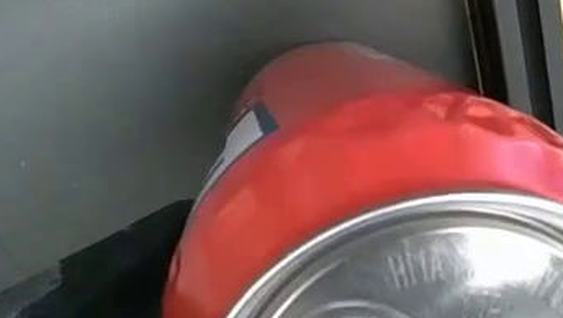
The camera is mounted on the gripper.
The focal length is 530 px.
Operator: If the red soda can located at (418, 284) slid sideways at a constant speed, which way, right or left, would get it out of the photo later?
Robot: Left
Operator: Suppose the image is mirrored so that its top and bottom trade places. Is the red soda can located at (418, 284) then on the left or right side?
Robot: Right
